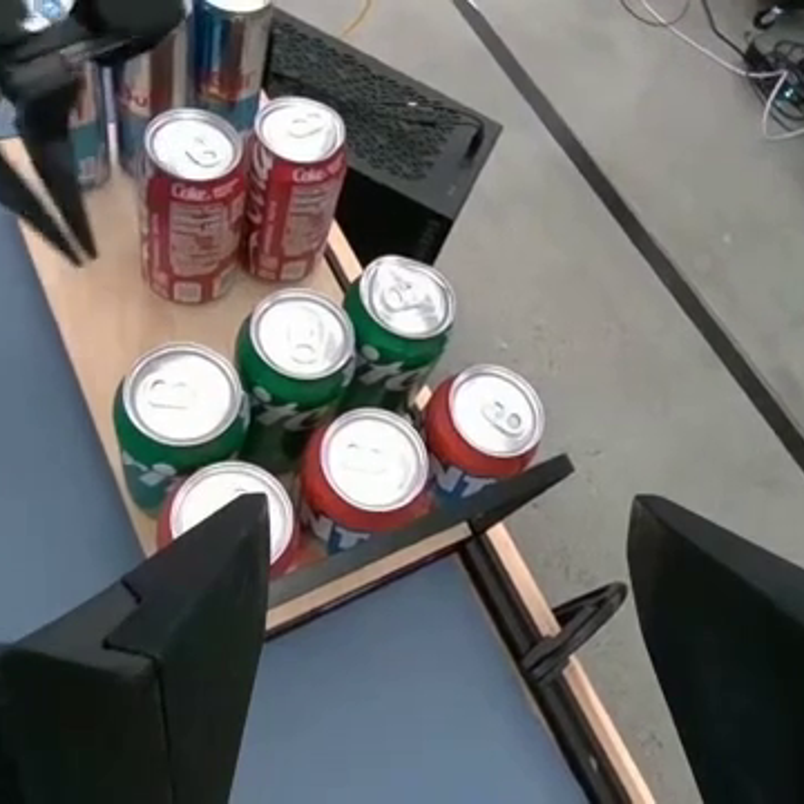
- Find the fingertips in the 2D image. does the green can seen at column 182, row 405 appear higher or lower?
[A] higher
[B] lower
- [A]
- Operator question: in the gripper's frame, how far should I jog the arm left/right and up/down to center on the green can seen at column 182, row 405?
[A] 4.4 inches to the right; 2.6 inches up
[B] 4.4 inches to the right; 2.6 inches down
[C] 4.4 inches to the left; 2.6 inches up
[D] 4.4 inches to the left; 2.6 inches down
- [D]
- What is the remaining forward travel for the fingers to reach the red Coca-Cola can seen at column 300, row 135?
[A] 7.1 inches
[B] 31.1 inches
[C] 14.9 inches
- [C]
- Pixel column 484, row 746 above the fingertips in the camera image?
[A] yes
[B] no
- [B]
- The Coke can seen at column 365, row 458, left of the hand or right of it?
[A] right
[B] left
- [B]
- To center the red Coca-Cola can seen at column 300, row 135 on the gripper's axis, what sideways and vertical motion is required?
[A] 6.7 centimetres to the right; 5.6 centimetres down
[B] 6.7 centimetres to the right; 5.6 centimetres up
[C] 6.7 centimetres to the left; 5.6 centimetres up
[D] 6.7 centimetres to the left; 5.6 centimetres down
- [C]
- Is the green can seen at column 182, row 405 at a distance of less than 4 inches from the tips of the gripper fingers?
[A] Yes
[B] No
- [B]
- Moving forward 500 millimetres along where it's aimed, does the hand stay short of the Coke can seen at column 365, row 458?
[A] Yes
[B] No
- [B]
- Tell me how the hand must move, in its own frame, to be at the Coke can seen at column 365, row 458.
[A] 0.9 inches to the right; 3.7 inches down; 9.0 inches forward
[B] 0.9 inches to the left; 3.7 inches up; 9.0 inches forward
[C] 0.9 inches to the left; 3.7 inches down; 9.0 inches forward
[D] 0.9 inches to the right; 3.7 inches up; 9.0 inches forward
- [C]
